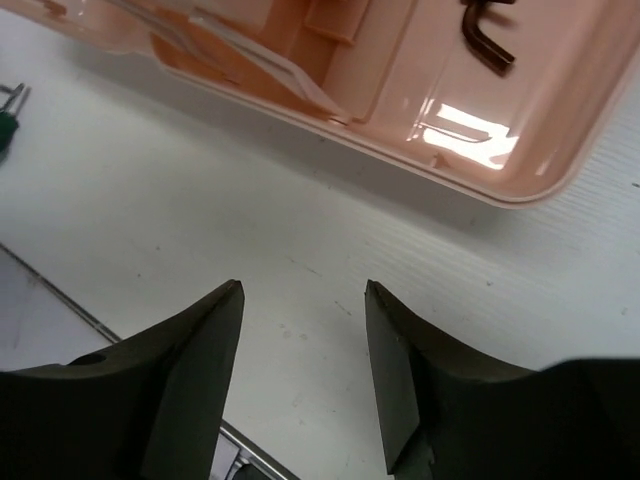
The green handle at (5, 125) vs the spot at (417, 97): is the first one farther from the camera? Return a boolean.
true
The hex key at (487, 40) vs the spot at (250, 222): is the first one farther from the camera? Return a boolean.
false
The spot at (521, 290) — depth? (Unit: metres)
0.25 metres
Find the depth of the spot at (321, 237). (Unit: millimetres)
294 millimetres
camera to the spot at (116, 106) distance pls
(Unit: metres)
0.36 metres
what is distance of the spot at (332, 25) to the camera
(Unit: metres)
0.27 metres
